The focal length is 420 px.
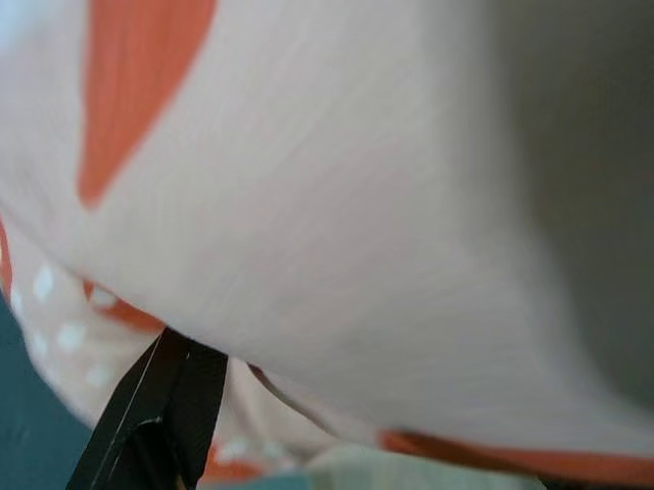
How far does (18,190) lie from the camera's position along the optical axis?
0.083m

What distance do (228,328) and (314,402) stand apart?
0.144 ft

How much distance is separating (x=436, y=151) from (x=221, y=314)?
0.045 metres

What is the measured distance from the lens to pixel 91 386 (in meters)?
0.119

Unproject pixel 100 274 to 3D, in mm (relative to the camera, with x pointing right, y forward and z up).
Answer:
(-44, 81, -7)

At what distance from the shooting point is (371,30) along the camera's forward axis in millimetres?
31

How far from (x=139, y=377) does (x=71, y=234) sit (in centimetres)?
2.9

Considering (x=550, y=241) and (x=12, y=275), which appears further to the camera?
(x=12, y=275)

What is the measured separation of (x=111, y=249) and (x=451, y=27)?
6.5 centimetres

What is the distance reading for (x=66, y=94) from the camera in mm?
68

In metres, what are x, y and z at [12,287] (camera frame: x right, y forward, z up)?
(-0.090, 0.117, -0.013)

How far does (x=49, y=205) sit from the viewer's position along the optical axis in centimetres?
7.8

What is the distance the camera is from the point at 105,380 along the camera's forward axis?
117mm

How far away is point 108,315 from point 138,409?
0.134 feet

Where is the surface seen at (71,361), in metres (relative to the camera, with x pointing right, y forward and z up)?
(-0.072, 0.115, -0.034)

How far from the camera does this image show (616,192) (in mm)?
35

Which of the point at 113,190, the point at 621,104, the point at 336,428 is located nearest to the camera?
the point at 621,104

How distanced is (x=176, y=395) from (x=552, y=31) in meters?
0.076

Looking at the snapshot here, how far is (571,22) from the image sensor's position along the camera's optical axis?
3.1 cm

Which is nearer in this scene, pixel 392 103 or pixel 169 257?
pixel 392 103

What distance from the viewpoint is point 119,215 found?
66mm

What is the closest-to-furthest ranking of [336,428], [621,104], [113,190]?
[621,104], [113,190], [336,428]

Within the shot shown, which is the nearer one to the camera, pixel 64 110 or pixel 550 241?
pixel 550 241
